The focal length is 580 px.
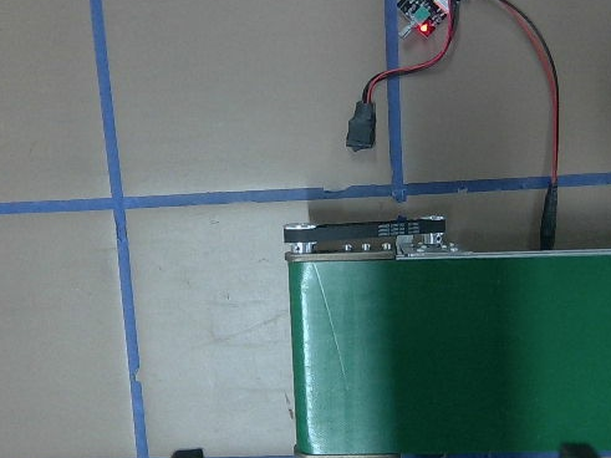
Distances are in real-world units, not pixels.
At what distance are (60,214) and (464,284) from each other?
0.345 m

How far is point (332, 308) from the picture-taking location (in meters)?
0.421

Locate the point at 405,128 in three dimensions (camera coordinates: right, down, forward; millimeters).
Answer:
(82, -82, 475)

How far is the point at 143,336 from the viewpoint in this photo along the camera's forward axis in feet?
1.690

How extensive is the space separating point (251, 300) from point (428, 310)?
0.531ft

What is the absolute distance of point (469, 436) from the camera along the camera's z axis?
42.0 centimetres

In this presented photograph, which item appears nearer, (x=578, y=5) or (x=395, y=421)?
(x=395, y=421)

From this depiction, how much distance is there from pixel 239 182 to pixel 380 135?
12.4 cm

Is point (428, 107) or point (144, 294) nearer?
point (428, 107)

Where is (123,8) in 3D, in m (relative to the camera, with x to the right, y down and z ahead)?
(-0.148, -0.180, 0.487)

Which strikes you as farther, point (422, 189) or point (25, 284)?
point (25, 284)

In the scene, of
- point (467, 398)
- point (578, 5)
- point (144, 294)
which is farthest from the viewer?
point (144, 294)

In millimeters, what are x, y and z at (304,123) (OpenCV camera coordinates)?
(-1, -87, 482)

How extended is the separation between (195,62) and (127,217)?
0.143 meters

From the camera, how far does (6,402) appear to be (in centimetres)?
53.4

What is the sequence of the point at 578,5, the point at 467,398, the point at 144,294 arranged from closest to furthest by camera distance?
the point at 467,398, the point at 578,5, the point at 144,294

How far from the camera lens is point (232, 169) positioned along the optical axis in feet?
1.615

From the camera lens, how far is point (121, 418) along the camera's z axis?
20.67 inches

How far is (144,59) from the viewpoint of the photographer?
0.490 m

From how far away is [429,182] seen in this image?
0.476 metres

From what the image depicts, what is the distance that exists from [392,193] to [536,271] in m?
0.134

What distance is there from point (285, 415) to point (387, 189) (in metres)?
0.219

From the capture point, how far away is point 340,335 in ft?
1.387
